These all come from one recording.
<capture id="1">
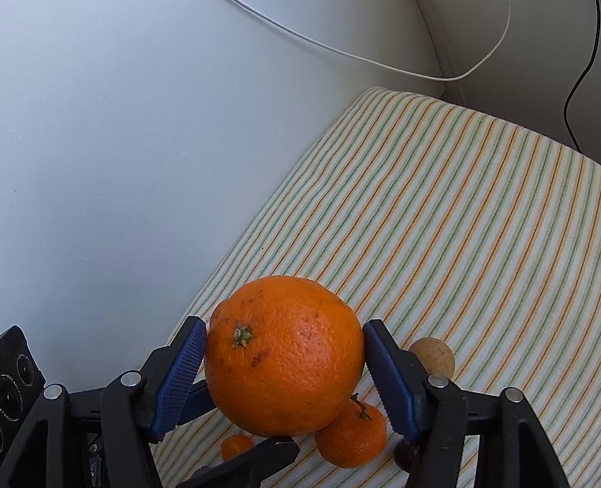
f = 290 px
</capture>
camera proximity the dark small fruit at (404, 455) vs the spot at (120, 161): dark small fruit at (404, 455)
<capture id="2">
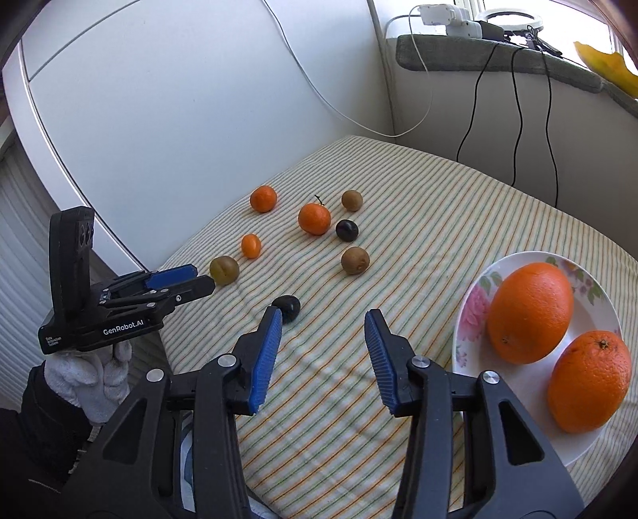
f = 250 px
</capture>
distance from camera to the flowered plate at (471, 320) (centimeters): 13.8
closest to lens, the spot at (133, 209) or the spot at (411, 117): spot at (133, 209)
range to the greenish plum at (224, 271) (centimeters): 24.8
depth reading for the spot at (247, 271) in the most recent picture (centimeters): 26.3
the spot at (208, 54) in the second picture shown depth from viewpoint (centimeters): 23.6
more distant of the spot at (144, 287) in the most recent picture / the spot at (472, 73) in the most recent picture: spot at (472, 73) in the most recent picture
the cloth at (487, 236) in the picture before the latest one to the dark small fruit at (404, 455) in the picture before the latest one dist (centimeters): 12.1
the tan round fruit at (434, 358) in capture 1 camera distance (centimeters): 10.9
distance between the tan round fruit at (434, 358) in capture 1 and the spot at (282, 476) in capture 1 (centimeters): 11.3
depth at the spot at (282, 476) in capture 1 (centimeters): 12.8
